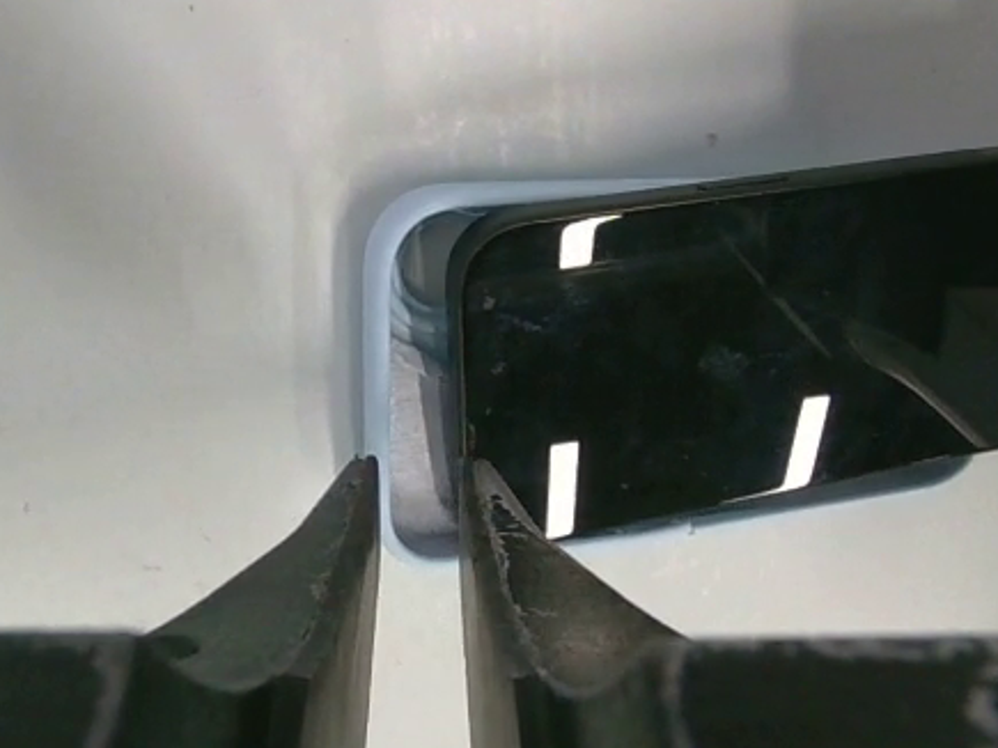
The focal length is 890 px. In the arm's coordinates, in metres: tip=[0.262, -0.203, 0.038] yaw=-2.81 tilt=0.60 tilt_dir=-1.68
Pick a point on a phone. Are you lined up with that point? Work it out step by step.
Phone: pixel (806, 336)
Going straight down, the gripper lands at: (382, 413)
Offset right in the image ≈ 0.086 m
Offset up in the image ≈ 0.011 m
Image right, in the arm's axes = (cos(yaw), sin(yaw)) = (cos(-2.81), sin(-2.81)) = (-0.946, -0.326)
Image up, in the arm's axes = (-sin(yaw), cos(yaw)) = (0.326, -0.946)
Move = offset right × image right + offset up × image up = 0.086 × (-0.946, -0.326) + 0.011 × (0.326, -0.946) = (-0.078, -0.038) m
New position = tip + move = (0.262, -0.203) + (-0.078, -0.038) = (0.184, -0.241) m
Distance to move = √((-0.078)² + (-0.038)²) = 0.087 m
Lined up (within 0.02 m)? 0.087 ≥ 0.02, so no
